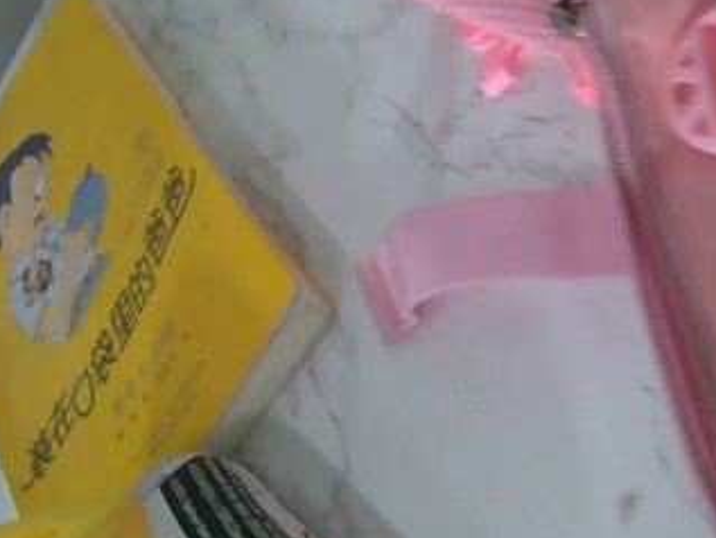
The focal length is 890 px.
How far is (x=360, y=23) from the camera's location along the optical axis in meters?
0.293

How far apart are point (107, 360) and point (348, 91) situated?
12.6 cm

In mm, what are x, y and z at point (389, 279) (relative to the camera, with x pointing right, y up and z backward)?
(10, -3, -262)

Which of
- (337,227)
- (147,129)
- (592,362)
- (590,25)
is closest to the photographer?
(590,25)

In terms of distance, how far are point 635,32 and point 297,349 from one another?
14.5cm

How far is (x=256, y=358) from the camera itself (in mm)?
273

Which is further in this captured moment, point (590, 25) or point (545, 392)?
point (545, 392)

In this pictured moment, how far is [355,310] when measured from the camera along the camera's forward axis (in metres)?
0.271

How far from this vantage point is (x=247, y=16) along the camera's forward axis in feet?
1.095

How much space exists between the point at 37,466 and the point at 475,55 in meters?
0.214

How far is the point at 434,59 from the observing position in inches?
10.57

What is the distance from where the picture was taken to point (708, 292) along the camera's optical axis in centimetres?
16.1

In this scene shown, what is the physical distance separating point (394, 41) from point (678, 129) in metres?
0.131

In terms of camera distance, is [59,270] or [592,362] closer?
[592,362]

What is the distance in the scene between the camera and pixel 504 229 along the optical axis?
216mm

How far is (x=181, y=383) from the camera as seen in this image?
0.969 ft

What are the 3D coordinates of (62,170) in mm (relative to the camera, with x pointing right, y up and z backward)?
(-115, 39, -368)

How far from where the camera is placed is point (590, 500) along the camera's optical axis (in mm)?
210

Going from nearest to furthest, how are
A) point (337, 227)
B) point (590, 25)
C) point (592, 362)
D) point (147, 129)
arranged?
point (590, 25)
point (592, 362)
point (337, 227)
point (147, 129)

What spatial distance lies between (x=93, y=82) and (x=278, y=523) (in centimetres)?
19.7

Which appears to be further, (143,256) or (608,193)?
(143,256)

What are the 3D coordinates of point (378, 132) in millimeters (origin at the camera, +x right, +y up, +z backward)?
(7, 43, -278)

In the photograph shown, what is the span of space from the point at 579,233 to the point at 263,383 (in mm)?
115
